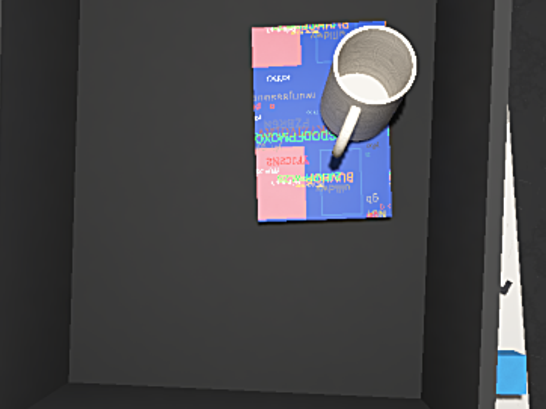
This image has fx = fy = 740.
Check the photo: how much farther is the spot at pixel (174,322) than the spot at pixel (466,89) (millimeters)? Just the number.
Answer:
133
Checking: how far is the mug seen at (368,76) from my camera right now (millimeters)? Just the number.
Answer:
761
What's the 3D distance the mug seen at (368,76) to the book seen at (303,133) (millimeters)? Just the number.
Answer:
86
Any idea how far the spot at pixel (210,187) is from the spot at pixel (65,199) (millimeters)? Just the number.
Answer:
151
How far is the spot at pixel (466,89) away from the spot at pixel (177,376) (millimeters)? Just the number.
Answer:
406
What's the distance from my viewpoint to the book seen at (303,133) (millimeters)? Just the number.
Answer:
763
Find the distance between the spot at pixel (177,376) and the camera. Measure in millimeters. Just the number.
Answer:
770
